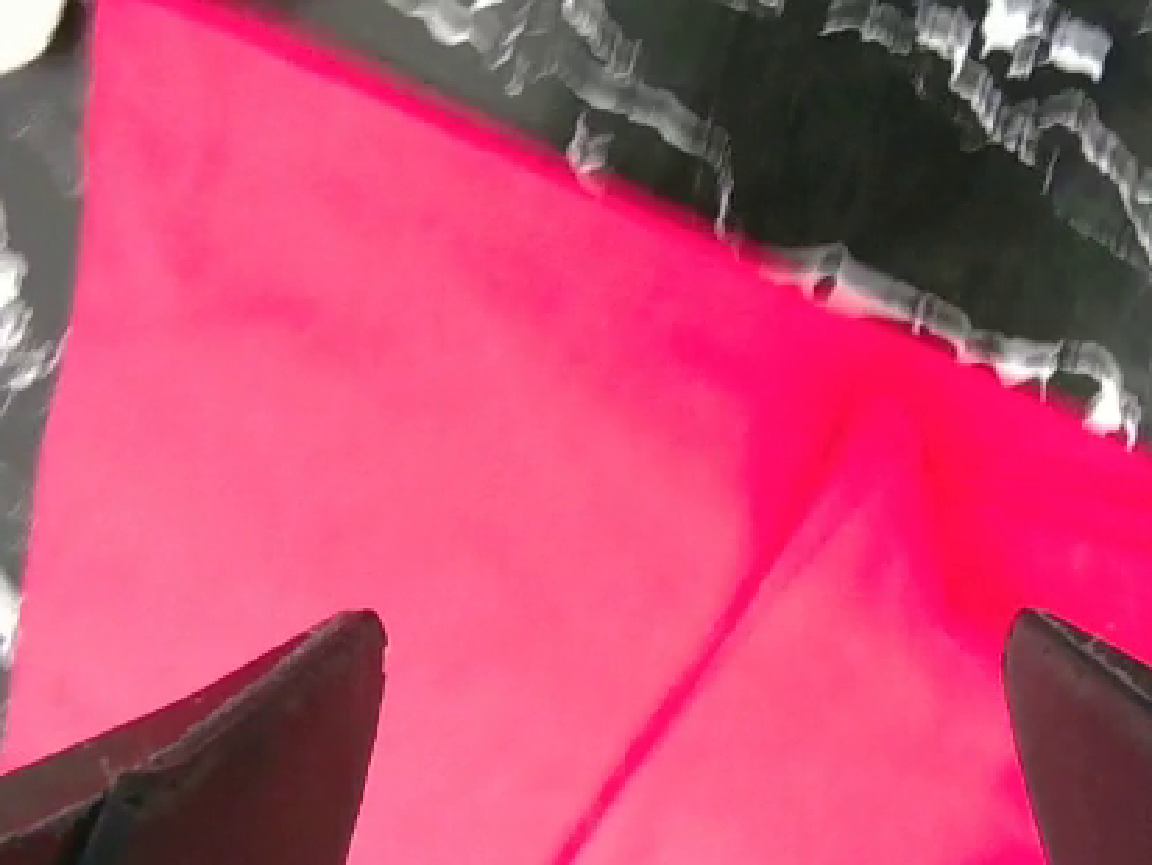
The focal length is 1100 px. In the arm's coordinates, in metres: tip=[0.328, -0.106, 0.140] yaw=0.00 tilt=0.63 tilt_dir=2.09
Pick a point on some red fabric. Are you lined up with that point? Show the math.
Red fabric: at (695, 542)
Spot straight below the gripper: (878, 413)
Gap right in the image: about -0.047 m
Gap up in the image: about -0.040 m
Image right, in the arm's axes = (cos(yaw), sin(yaw)) = (cos(0.00), sin(0.00)) = (1.000, 0.000)
Image up, in the arm's axes = (-sin(yaw), cos(yaw)) = (0.000, 1.000)
Move = gap right * image right + gap up * image up = -0.047 * (1.000, 0.000) + (-0.040) * (0.000, 1.000) = (-0.047, -0.040) m
New position = tip + move = (0.328, -0.106) + (-0.047, -0.040) = (0.281, -0.146) m
Length of the move = sqrt((-0.047)^2 + (-0.040)^2) = 0.062 m
Lined up (within 0.02 m)? 0.062 >= 0.02, so no
